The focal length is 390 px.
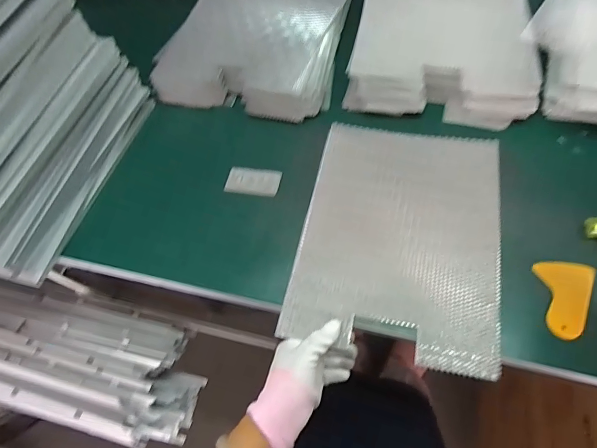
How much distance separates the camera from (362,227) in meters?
0.52

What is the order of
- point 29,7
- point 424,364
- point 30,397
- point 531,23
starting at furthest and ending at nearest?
point 30,397, point 531,23, point 29,7, point 424,364

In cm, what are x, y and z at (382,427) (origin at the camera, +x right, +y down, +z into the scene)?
(13.1, 31.1, 59.3)

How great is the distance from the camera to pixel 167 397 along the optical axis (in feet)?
1.95

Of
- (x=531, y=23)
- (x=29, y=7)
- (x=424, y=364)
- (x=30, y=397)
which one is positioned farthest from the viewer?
(x=30, y=397)

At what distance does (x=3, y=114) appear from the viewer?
1.535 feet

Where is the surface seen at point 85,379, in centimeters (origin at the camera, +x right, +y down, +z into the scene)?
(-30.6, 22.5, 59.3)

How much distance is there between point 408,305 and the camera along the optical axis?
46.7 centimetres

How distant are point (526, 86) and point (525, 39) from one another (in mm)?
65

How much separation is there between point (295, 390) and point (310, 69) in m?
0.45

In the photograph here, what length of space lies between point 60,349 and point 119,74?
429mm

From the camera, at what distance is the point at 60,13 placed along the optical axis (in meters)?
0.52

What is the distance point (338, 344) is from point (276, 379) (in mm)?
81

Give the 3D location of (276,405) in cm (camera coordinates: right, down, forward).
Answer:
(-2.0, 17.7, 38.8)

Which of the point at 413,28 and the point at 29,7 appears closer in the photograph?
the point at 29,7

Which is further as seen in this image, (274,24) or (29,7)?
(274,24)

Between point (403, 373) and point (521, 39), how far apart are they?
1.788 feet

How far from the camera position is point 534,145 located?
554mm

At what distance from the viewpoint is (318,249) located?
19.61 inches

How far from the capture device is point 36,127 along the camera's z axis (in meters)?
0.51

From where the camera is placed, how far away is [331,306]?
0.47 metres

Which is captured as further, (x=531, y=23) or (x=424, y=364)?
(x=531, y=23)

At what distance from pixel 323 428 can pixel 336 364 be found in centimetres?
20.1
